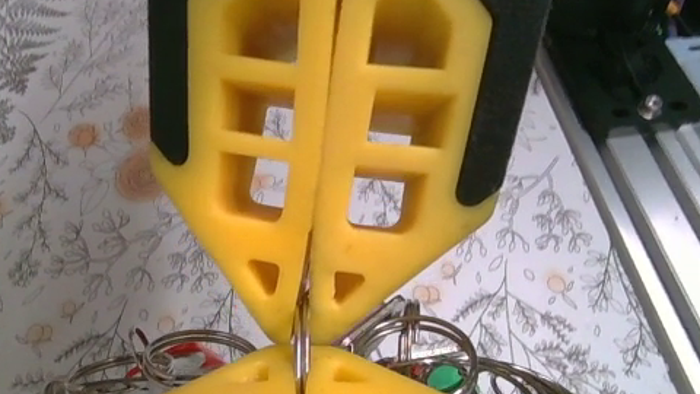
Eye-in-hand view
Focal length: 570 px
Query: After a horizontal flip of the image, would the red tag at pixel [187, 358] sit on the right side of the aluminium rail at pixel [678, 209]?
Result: Yes
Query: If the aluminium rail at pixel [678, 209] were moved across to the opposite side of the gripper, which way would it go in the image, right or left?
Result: Left
